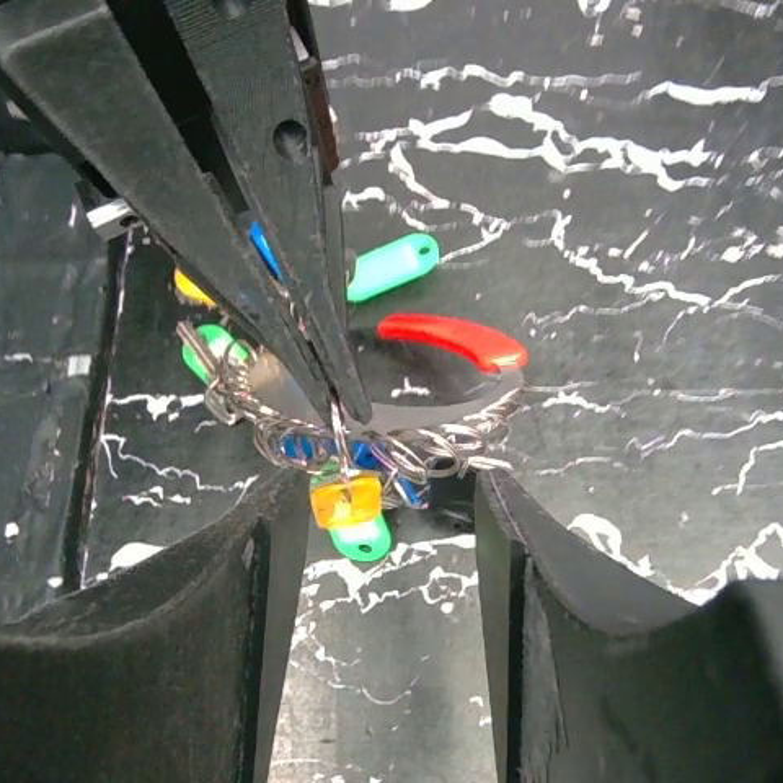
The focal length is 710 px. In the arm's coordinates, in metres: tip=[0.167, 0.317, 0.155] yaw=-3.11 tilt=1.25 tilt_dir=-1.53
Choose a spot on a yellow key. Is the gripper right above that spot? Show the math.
Yellow key: pixel (345, 504)
Where the gripper would land: (405, 574)
Error right in the image ≈ -0.017 m
Error up in the image ≈ 0.012 m
Image right, in the arm's axes = (cos(yaw), sin(yaw)) = (cos(-3.11), sin(-3.11)) = (-1.000, -0.032)
Image up, in the arm's axes = (-sin(yaw), cos(yaw)) = (0.032, -1.000)
Move = error right × image right + error up × image up = -0.017 × (-1.000, -0.032) + 0.012 × (0.032, -1.000) = (0.017, -0.011) m
Goal = tip + move = (0.167, 0.317) + (0.017, -0.011) = (0.184, 0.306) m
Length of the move = √(0.017² + (-0.011)²) = 0.02025 m
Lined up (within 0.02 m)? 0.02025 ≥ 0.02, so no
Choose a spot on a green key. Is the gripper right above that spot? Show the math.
Green key: pixel (402, 260)
Where the gripper would land: (405, 574)
Error right in the image ≈ -0.002 m
Error up in the image ≈ 0.134 m
Image right, in the arm's axes = (cos(yaw), sin(yaw)) = (cos(-3.11), sin(-3.11)) = (-1.000, -0.032)
Image up, in the arm's axes = (-sin(yaw), cos(yaw)) = (0.032, -1.000)
Move = error right × image right + error up × image up = -0.002 × (-1.000, -0.032) + 0.134 × (0.032, -1.000) = (0.006, -0.134) m
Goal = tip + move = (0.167, 0.317) + (0.006, -0.134) = (0.173, 0.183) m
Length of the move = √(0.006² + (-0.134)²) = 0.134 m
Lined up (within 0.02 m)? 0.134 ≥ 0.02, so no
